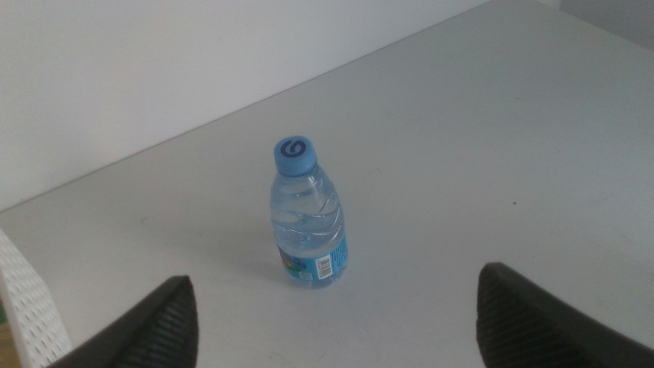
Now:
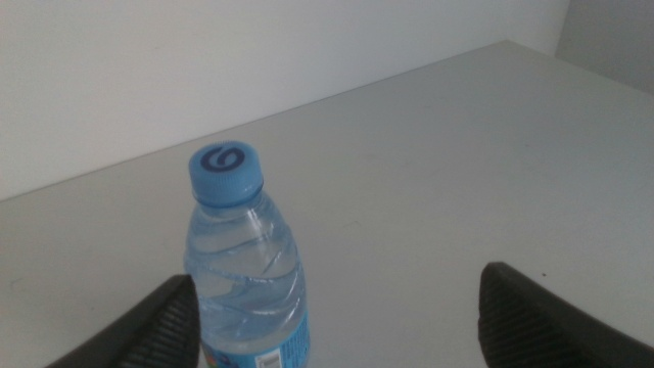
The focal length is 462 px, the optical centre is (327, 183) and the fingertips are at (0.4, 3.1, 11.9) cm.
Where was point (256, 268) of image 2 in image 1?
[314, 209]
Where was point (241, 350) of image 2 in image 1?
[307, 255]
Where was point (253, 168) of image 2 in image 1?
[311, 153]
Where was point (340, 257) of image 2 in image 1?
[369, 193]
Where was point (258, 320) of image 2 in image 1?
[316, 238]
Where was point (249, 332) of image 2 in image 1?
[311, 245]
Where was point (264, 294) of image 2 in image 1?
[319, 223]
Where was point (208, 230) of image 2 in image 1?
[285, 188]
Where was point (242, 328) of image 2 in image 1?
[307, 243]
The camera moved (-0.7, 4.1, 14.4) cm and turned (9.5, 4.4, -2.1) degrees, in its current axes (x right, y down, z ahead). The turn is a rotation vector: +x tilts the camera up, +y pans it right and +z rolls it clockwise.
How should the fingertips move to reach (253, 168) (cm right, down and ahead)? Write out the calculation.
Same point in image 1: (311, 153)
Lens distortion: small
Corrected for the turn = (311, 153) rotated by (-9.5, -4.4, 2.1) degrees = (275, 229)
Shift in y = 229 - 168 = 61 px
Pixels from centre = 229 - 183 = 46 px
Depth = (focal length * move down - pixels from centre * move ahead) / shift = (462 * 4.1 - 46 * 14.4) / 61 = (1894.2 - 662.4) / 61 = 1231.8 / 61 = 20.2 cm
Right of the camera = (x - centre x) * depth / focal length = (253 - 327) * 20.2 / 462 = -3.2 cm
Down from the camera = (y - centre y) * depth / focal length = (168 - 183) * 20.2 / 462 = -0.7 cm
From the fingertips = (right, down, depth) - fingertips = (-3.2, -0.7, 20.2) - (0.4, 3.1, 11.9) = (-3.6, -3.8, 8.3) cm
Between the fingers? no
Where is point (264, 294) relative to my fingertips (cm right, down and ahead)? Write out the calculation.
Same point in image 1: (319, 223)
Lens distortion: small, but there's too little parallax to triangulate reliably
Depth: about 24.5 cm
Right of the camera = (x - centre x) * depth / focal length = (264 - 327) * 24.5 / 462 = -3.3 cm
Down from the camera = (y - centre y) * depth / focal length = (294 - 183) * 24.5 / 462 = 5.9 cm
From the fingertips = (right, down, depth) - fingertips = (-3.3, 5.9, 24.5) - (0.4, 3.1, 11.9) = (-3.7, 2.8, 12.6) cm
Between the fingers? no
